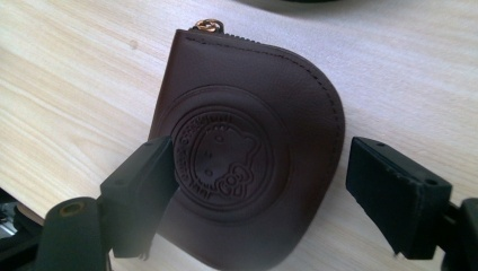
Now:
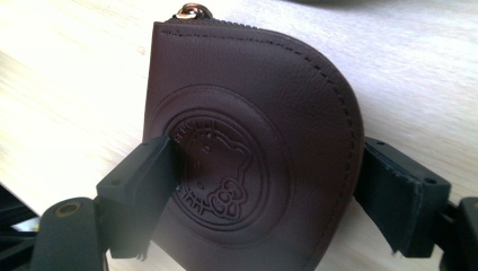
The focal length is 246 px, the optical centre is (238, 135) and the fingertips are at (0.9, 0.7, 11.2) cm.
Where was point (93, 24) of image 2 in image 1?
[87, 19]
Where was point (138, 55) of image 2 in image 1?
[130, 49]
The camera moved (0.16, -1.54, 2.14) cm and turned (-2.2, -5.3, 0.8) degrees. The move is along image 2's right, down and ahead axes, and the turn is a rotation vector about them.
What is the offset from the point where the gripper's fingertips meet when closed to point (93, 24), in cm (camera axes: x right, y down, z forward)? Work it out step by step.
Match in image 1: (87, 19)
Lens distortion: small
Corrected for the turn = (87, 19) rotated by (2.2, 5.3, -0.8) degrees = (113, 15)
Disparity in x = 113 − 93 = 20 px
Pixels from centre = 113 − 238 = -125 px
Depth = (focal length × move right − pixels from centre × move ahead) ÷ disparity = (246 × 0.16 − (-125) × 2.14) ÷ 20 = (39.36 − (-267.5)) ÷ 20 = 306.86 ÷ 20 = 15.3 cm
Right of the camera ≈ -9.2 cm
Down from the camera ≈ -7.0 cm
From the fingertips = (right, down, depth) − fingertips = (-9.2, -7.0, 15.3) − (0.9, 0.7, 11.2) = (-10.1, -7.7, 4.1) cm
Between the fingers? no
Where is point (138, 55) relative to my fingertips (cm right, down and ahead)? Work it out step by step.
Match in image 1: (130, 49)
Lens distortion: small
Corrected for the turn = (130, 49) rotated by (2.2, 5.3, -0.8) degrees = (154, 43)
Disparity in x = 154 − 138 = 16 px
Pixels from centre = 154 − 238 = -84 px
Depth = (focal length × move right − pixels from centre × move ahead) ÷ disparity = (246 × 0.16 − (-84) × 2.14) ÷ 16 = (39.36 − (-179.76)) ÷ 16 = 219.12 ÷ 16 = 13.7 cm
Right of the camera = (x − centre x) × depth ÷ focal length = (138 − 238) × 13.7 ÷ 246 = -5.6 cm
Down from the camera = (y − centre y) × depth ÷ focal length = (55 − 135) × 13.7 ÷ 246 = -4.5 cm
From the fingertips = (right, down, depth) − fingertips = (-5.6, -4.5, 13.7) − (0.9, 0.7, 11.2) = (-6.5, -5.2, 2.5) cm
Between the fingers? no
